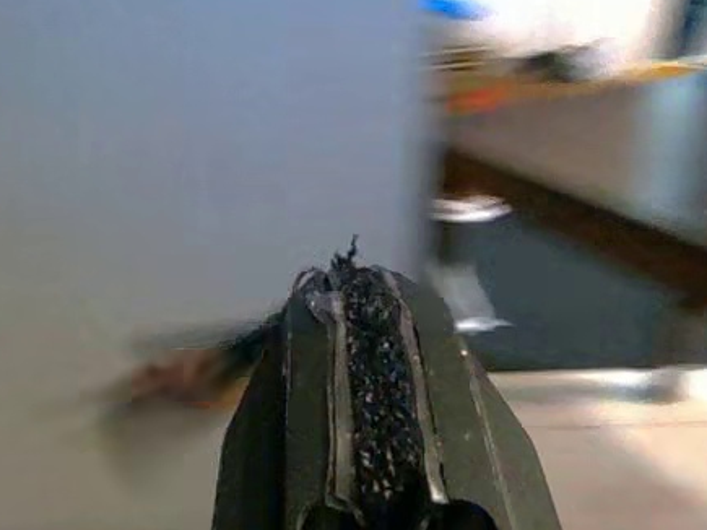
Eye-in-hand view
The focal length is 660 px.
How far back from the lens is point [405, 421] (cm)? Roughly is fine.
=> 7 cm
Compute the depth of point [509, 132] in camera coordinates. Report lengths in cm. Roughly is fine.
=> 82 cm
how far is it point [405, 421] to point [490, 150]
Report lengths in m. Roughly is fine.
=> 0.75 m
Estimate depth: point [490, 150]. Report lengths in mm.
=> 792 mm
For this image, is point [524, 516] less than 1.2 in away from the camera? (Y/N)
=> N
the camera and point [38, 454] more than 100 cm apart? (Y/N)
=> N
